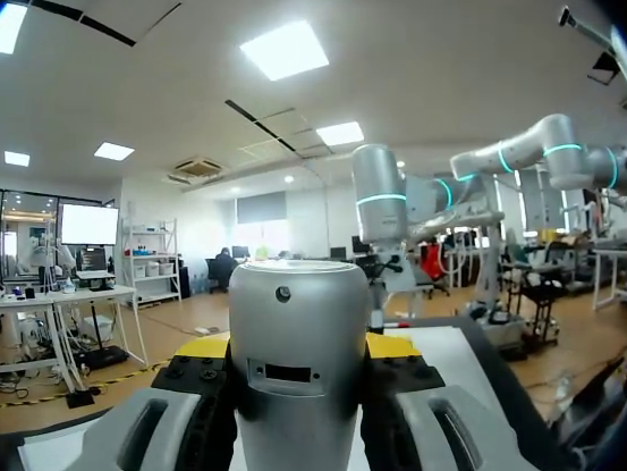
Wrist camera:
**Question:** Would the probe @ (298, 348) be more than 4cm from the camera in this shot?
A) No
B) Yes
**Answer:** B

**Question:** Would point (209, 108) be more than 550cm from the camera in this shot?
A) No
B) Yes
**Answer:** A

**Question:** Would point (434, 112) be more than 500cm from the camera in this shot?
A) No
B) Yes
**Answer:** A

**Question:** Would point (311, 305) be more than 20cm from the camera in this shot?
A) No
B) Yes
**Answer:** A

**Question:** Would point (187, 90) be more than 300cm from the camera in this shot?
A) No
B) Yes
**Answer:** A

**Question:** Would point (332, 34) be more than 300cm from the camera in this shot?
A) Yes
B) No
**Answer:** B

